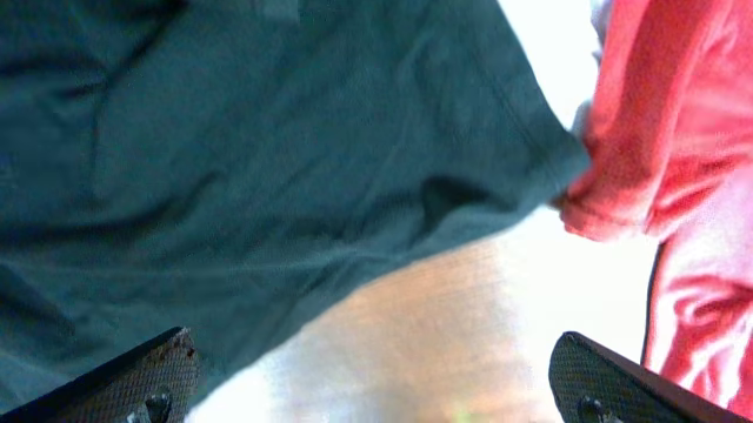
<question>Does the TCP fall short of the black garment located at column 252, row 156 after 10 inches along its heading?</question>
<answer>no</answer>
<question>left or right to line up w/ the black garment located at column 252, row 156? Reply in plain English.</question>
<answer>Left, that's it.</answer>
